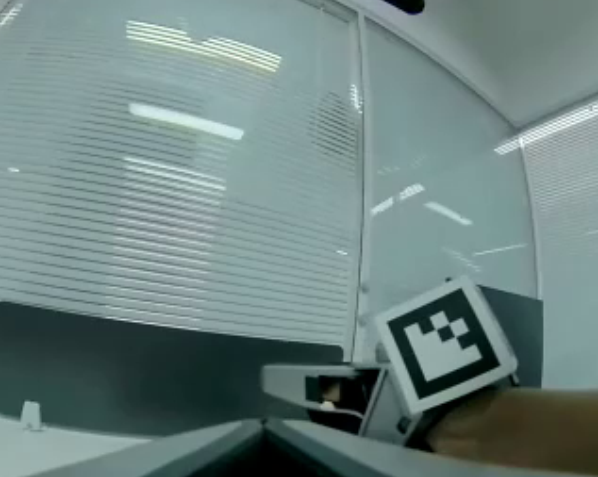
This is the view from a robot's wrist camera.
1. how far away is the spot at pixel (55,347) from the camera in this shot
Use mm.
413 mm
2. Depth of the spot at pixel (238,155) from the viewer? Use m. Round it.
0.75 m
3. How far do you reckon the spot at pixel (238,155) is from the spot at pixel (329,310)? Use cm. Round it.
48 cm
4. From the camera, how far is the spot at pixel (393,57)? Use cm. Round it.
123 cm
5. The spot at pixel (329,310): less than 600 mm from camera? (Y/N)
N
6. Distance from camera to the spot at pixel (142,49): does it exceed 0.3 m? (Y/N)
Y
